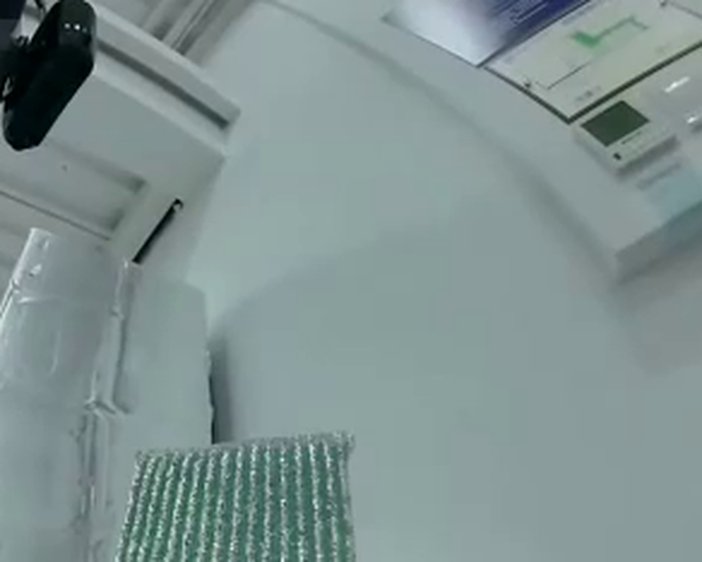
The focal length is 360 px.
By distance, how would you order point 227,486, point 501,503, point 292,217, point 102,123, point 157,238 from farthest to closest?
point 157,238
point 102,123
point 292,217
point 501,503
point 227,486

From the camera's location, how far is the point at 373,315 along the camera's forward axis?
53.4cm

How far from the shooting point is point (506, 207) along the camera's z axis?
19.82 inches

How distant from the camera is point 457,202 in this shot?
1.808 ft

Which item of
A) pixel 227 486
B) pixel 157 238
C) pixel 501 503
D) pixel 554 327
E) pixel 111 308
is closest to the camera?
pixel 227 486

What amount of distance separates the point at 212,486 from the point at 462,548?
1.101 feet

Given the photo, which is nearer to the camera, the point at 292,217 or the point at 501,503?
the point at 501,503

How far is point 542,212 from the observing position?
18.50 inches

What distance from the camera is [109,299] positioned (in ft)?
1.689

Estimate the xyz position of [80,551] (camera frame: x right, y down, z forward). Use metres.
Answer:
(-0.272, 0.273, 0.232)

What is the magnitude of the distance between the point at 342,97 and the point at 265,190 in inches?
11.42

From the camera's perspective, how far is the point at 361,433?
1.455 ft

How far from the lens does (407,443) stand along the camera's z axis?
406mm

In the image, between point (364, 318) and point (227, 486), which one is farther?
point (364, 318)

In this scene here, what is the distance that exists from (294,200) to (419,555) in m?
0.698

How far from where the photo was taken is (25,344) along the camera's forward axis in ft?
1.141

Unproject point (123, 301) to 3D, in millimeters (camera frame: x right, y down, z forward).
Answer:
(-372, 15, 535)

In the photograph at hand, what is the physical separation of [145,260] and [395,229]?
1138 millimetres

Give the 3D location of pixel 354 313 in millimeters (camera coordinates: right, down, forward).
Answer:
(6, 47, 557)

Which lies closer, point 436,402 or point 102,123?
point 436,402

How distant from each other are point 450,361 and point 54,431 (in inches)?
19.12

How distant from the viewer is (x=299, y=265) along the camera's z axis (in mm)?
693

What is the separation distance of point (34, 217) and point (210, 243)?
1.024 meters
